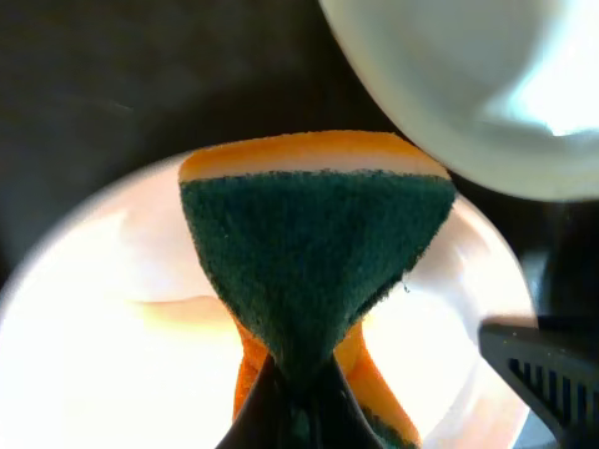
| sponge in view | YES |
